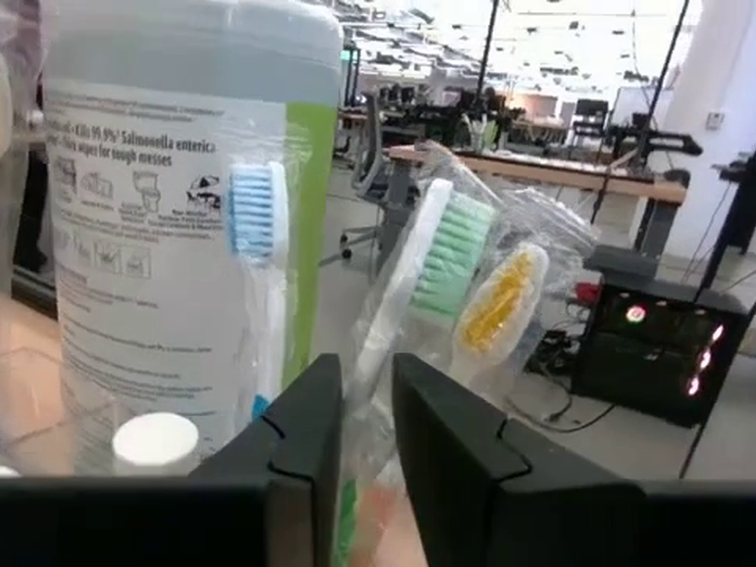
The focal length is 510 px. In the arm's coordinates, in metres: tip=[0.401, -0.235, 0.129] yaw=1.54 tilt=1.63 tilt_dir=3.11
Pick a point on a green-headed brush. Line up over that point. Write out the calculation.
Green-headed brush: at (448, 252)
Going straight down, the gripper lands at: (365, 372)
Offset right in the picture ≈ 0.015 m
Offset up in the picture ≈ 0.003 m
Picture right, in the arm's axes = (cos(yaw), sin(yaw)) = (cos(1.54), sin(1.54)) = (0.031, 1.000)
Picture up, in the arm's axes = (-sin(yaw), cos(yaw)) = (-1.000, 0.031)
Move = offset right × picture right + offset up × picture up = 0.015 × (0.031, 1.000) + 0.003 × (-1.000, 0.031) = (-0.003, 0.015) m
New position = tip + move = (0.401, -0.235) + (-0.003, 0.015) = (0.398, -0.220) m
Distance to move = √((-0.003)² + 0.015²) = 0.015 m
Lined up to begin with (within 0.02 m)? 0.015 < 0.02, so yes
